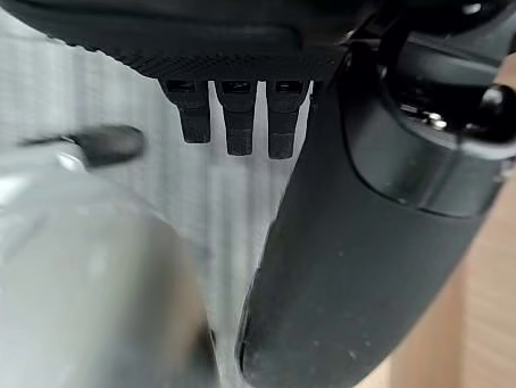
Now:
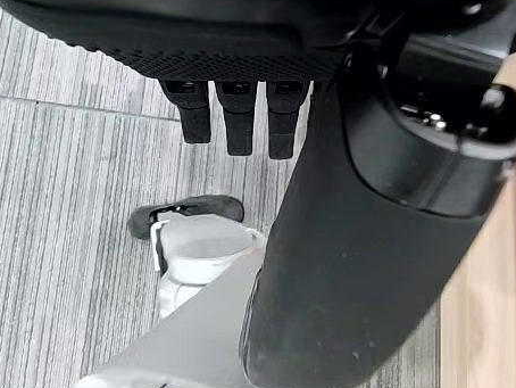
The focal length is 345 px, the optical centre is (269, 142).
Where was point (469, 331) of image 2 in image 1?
hidden
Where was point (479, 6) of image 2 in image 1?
on the gripper
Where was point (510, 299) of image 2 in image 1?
hidden
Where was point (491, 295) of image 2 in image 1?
hidden
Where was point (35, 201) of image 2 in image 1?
out of view
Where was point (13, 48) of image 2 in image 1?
out of view
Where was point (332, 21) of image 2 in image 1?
on the gripper
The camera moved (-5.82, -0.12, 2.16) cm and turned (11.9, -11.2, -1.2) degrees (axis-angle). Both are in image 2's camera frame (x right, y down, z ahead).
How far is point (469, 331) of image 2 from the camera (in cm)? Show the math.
Same point in image 1: hidden, so can't triangulate
Depth by eye ≈ 57.4 cm
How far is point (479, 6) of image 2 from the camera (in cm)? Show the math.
Same point in image 1: it moves with the camera, so can't triangulate
Depth by eye ≈ 5.1 cm
